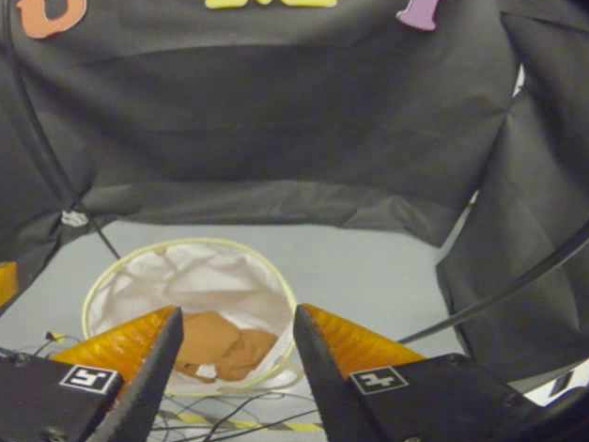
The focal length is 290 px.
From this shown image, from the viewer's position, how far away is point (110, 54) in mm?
577

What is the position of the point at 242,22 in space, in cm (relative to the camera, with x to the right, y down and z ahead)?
(-9.7, -61.2, 56.5)

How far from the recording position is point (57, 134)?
0.685 metres

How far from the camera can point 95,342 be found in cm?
8.9

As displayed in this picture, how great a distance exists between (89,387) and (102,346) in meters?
0.041

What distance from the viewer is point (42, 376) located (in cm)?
4.7

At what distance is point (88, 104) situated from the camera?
2.260ft

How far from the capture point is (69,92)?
1.988 ft

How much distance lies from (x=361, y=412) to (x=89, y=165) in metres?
1.182

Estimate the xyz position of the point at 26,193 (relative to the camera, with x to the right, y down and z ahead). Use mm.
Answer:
(-1035, -140, 727)

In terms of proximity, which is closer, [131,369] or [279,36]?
[131,369]

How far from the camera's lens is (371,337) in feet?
0.376

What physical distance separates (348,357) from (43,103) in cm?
107.8

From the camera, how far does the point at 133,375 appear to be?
0.249ft

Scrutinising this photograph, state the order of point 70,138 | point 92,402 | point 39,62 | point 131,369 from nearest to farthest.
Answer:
point 92,402 < point 131,369 < point 39,62 < point 70,138

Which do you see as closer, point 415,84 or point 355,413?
point 355,413

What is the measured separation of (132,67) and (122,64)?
40mm
